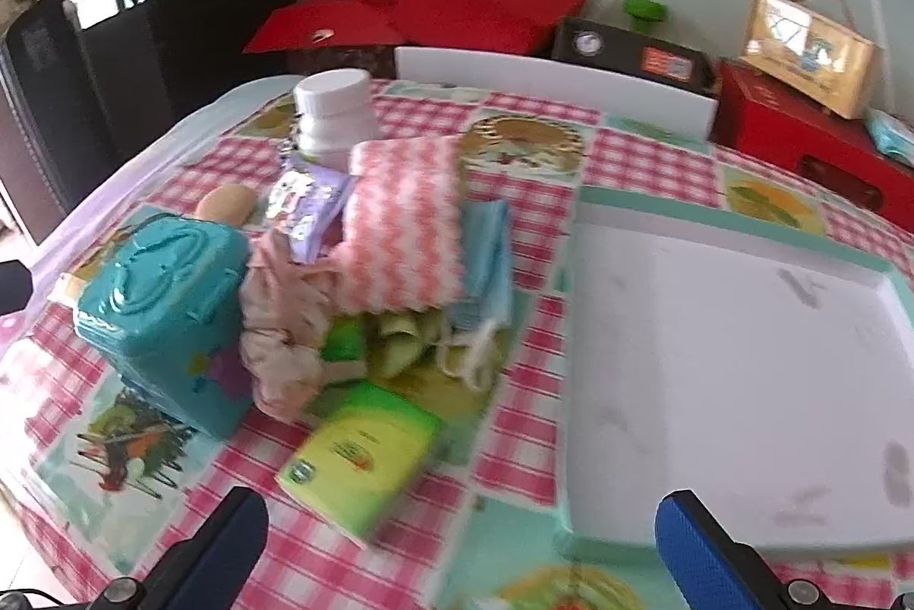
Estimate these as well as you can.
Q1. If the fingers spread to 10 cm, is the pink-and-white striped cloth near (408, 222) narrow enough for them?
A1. yes

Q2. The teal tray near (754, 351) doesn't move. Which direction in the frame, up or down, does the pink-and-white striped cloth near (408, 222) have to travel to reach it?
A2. down

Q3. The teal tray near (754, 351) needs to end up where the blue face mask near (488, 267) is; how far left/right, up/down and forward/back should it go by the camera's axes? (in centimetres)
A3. left by 16.1, up by 4.5 and forward by 0.9

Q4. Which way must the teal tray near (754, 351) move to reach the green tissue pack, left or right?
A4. left

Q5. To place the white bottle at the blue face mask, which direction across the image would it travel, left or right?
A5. right

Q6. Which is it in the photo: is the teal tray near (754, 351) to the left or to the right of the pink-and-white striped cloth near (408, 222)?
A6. right

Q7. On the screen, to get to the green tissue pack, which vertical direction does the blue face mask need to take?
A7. down

